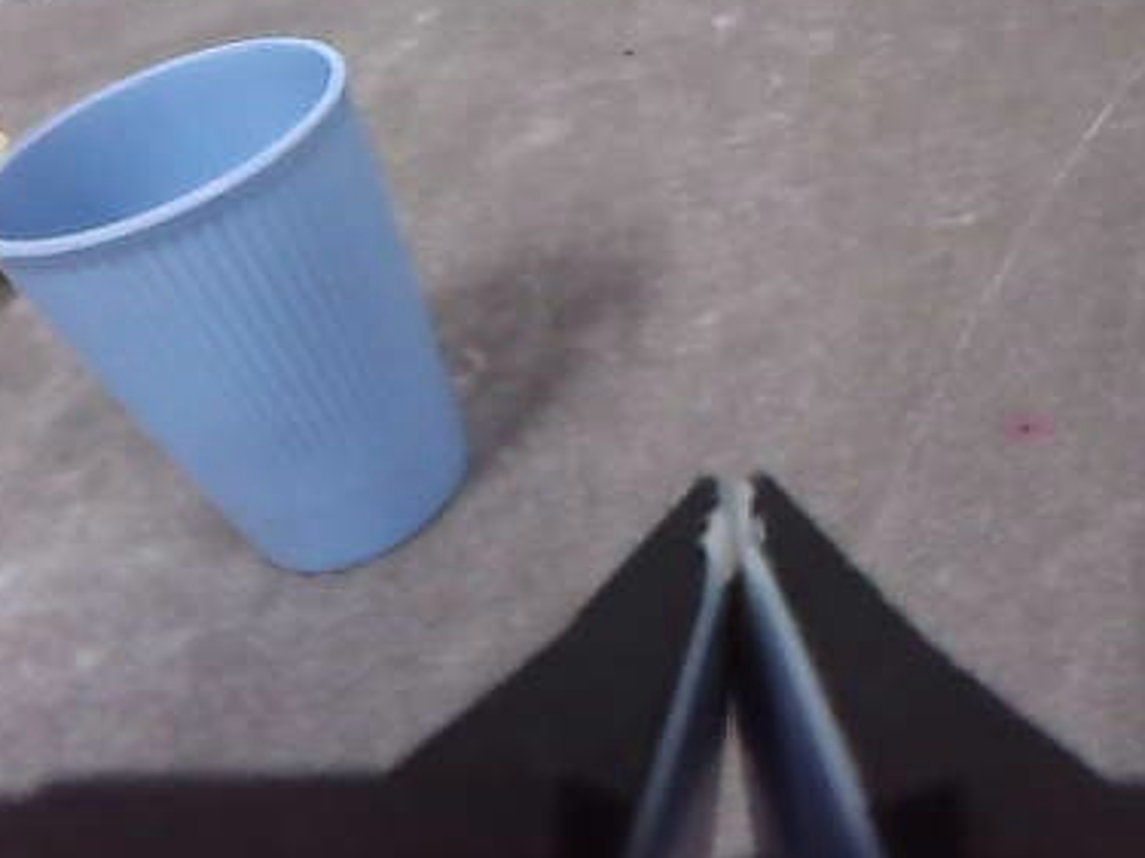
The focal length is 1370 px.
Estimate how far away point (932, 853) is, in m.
0.063
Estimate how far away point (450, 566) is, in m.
0.318
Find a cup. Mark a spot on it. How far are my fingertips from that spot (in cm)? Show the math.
Where the fingertips would meet: pixel (734, 511), depth ≈ 13.4 cm
Cup: pixel (193, 221), depth ≈ 26.3 cm
Forward = object depth − fingertip depth = 26.3 − 13.4 = 12.9 cm
Right of the fingertips ≈ -10.3 cm
Down from the fingertips ≈ -3.1 cm
Distance = √(forward² + right² + down²) = √(12.9² + (-10.3)² + (-3.1)²) = 16.8 cm
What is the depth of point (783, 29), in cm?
50.0
